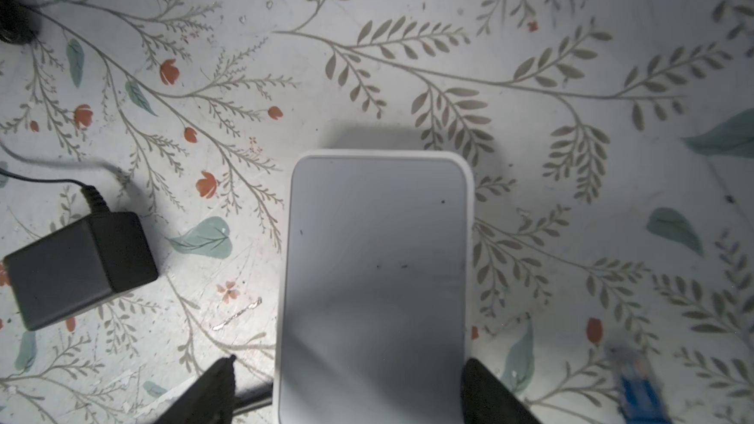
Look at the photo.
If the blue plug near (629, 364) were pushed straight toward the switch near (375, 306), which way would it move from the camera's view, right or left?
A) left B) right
A
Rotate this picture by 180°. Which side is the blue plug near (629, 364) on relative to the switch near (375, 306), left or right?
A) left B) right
A
